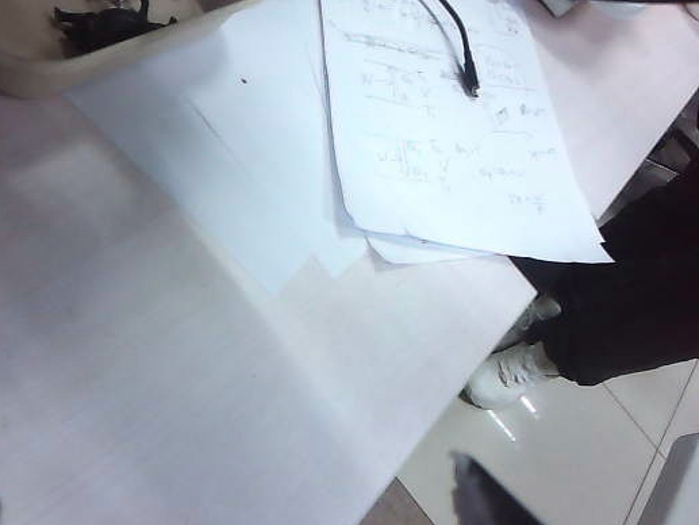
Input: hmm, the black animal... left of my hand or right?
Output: left
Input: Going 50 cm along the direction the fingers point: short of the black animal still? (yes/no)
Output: no
